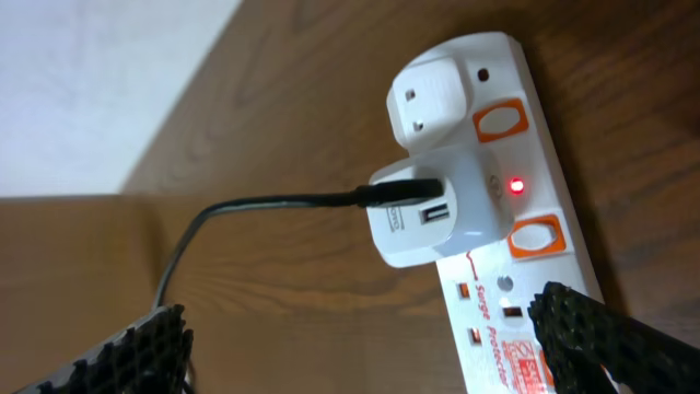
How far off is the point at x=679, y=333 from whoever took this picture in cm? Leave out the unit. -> 13
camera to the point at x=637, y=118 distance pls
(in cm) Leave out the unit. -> 14
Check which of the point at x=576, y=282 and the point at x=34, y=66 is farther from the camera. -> point at x=34, y=66
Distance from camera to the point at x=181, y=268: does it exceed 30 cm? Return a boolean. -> True
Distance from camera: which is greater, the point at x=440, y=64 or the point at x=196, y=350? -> point at x=196, y=350
